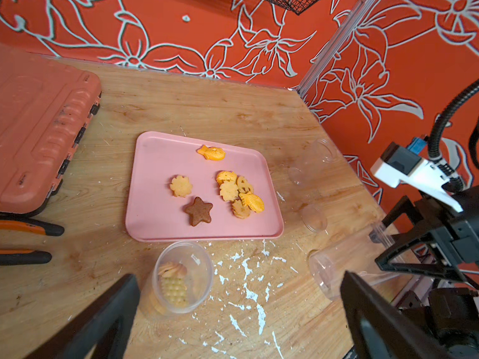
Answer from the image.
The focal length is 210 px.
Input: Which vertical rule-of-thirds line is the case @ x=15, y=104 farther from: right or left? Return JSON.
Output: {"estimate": "right"}
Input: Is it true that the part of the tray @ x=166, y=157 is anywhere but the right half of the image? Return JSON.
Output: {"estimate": "yes"}
